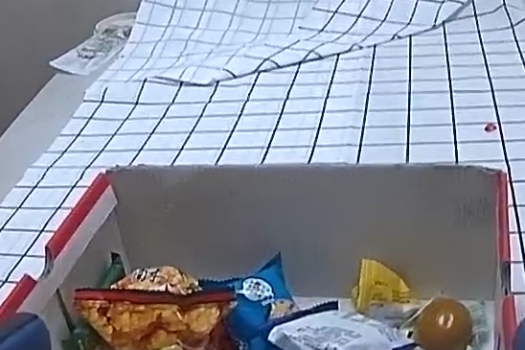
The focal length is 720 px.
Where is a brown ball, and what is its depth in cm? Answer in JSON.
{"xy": [445, 325], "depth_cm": 43.4}
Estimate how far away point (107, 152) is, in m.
0.77
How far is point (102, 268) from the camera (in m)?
0.49
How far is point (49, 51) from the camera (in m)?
1.34
